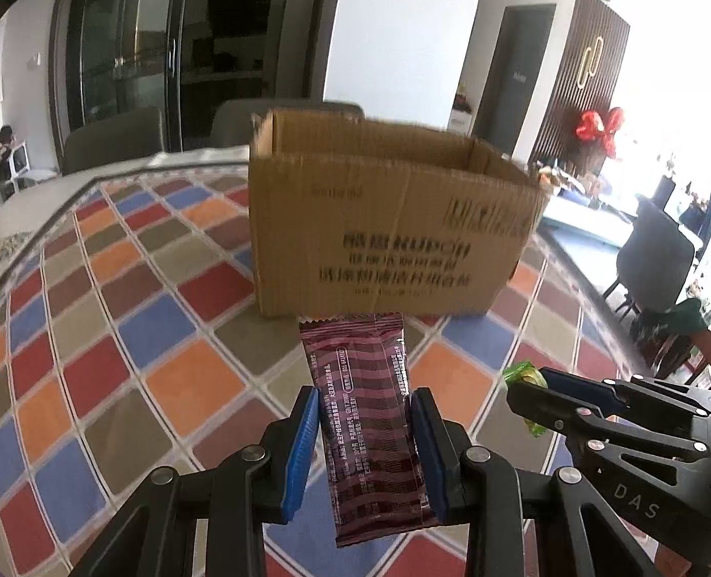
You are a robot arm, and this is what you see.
Looking at this photo, what's the depth of the spot at (416, 203)? Use mm. Just the number. 209
Does the camera see the spot at (380, 271) at a greater distance than the spot at (358, 67)? No
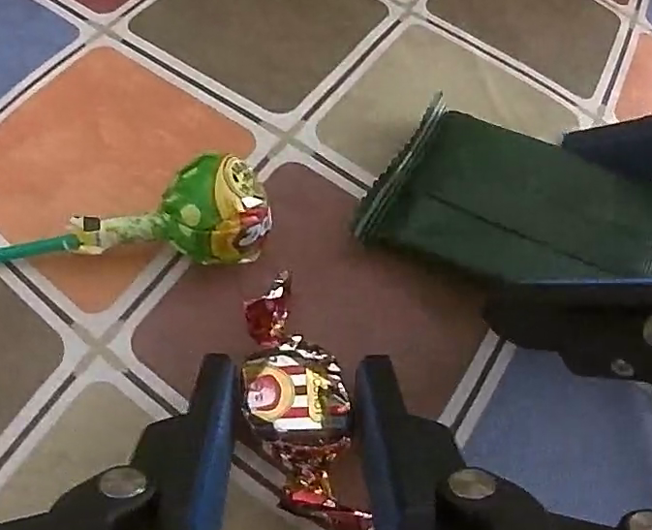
Looking at this photo, what's the depth of the spot at (1, 225)? Use mm. Just the number. 140
Does the camera see the spot at (129, 360) at a greater distance than the spot at (428, 528)? Yes
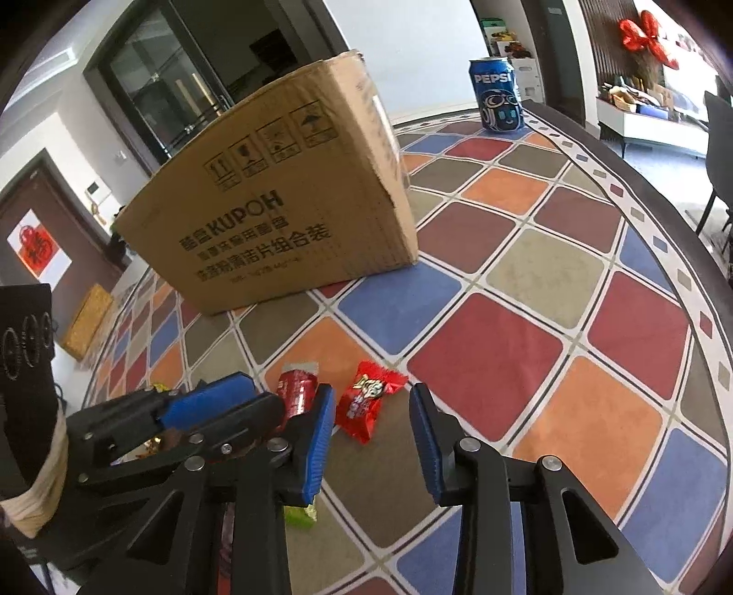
Looking at this photo, what's the depth of the spot at (306, 279)? Use mm. Just the number. 217
Does the camera see the spot at (427, 273) at a greater distance than the spot at (429, 202)? No
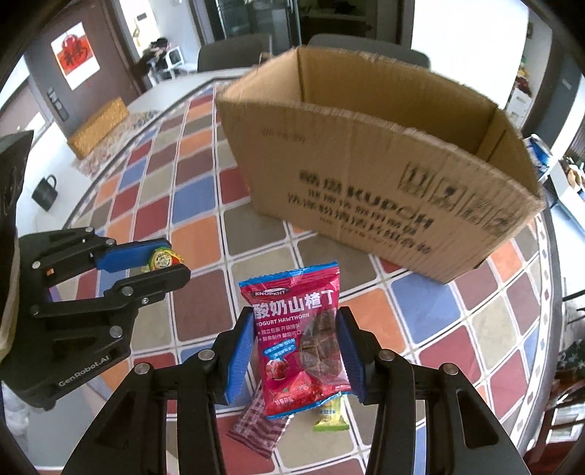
Looking at this photo, what's the depth of the spot at (402, 219)? Use mm. Just the number. 150
Does the camera see the spot at (304, 168) at a greater distance than the spot at (391, 275)? No
